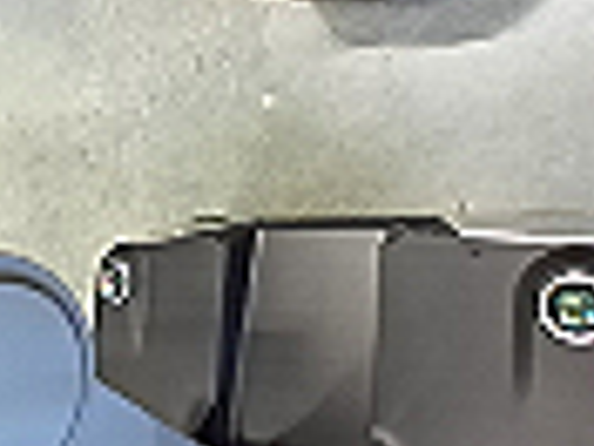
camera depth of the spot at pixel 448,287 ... 54cm
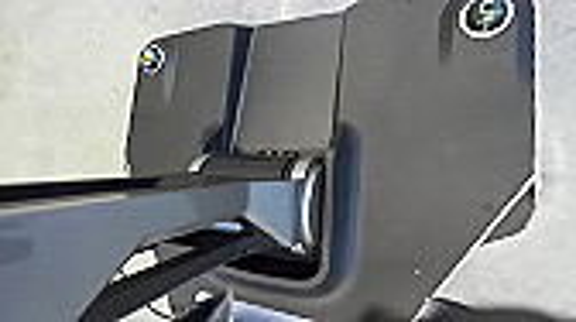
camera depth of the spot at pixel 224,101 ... 52cm
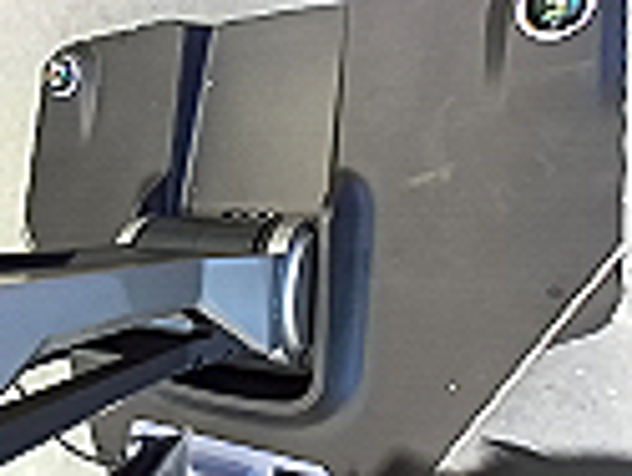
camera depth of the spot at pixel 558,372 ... 63cm
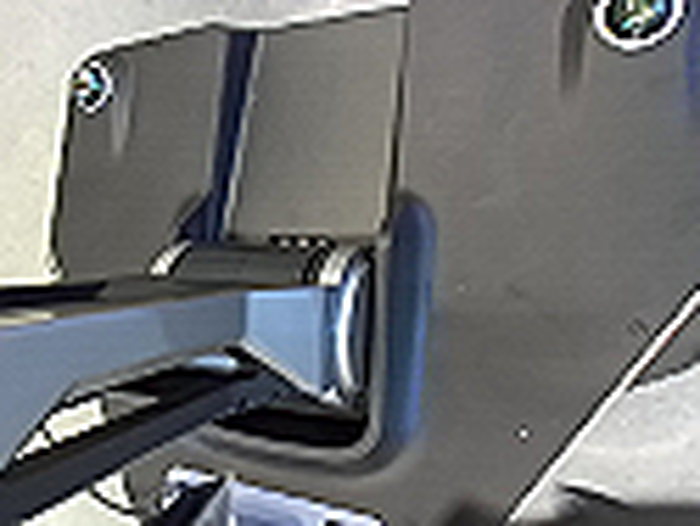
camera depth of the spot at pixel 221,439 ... 44cm
